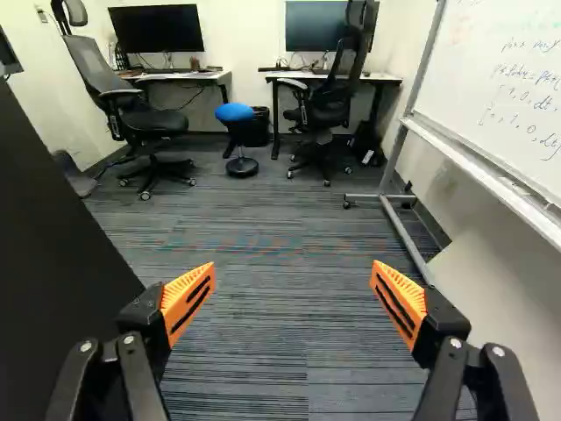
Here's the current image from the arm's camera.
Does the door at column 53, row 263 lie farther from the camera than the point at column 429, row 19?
nope
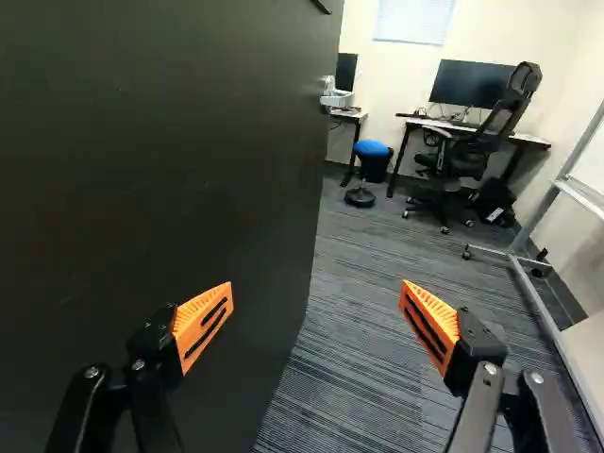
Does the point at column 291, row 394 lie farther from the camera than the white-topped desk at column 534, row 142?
nope
